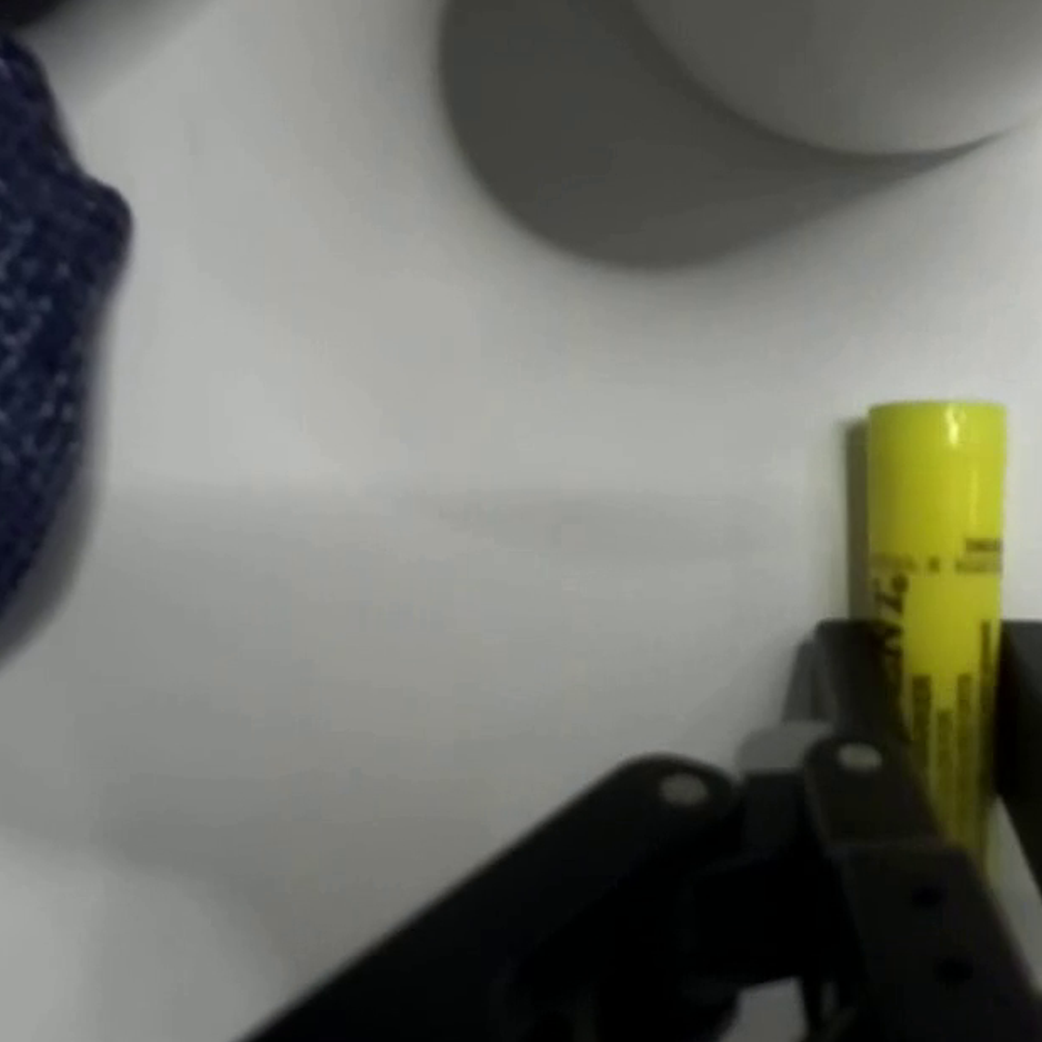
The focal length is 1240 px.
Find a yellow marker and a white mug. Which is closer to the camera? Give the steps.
Yellow marker: at (933, 435), depth ≈ 15.5 cm
White mug: at (879, 53), depth ≈ 12.4 cm
Depths: 12.4 < 15.5
Closer: white mug
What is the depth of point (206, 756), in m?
0.169
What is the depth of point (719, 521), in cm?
17.2
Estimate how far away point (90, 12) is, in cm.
16.6
